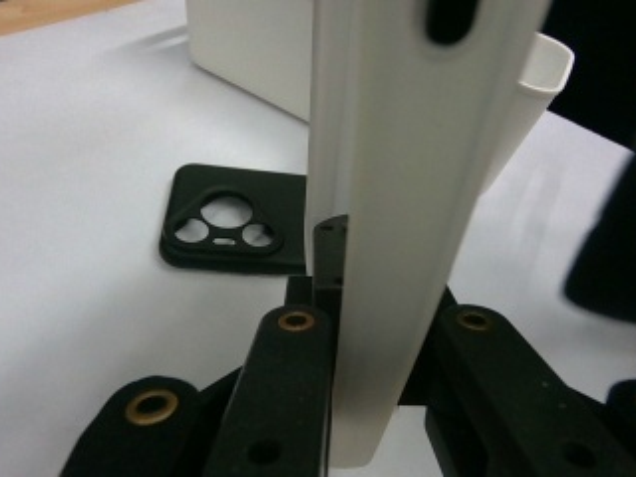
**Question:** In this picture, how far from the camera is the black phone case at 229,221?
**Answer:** about 24.8 centimeters

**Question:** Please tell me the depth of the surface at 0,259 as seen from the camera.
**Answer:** about 21.0 centimeters

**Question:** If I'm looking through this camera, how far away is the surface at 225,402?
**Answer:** about 6.8 centimeters

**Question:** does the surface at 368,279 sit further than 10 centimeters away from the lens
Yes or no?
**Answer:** no

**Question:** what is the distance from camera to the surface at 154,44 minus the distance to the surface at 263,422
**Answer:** about 32.5 centimeters

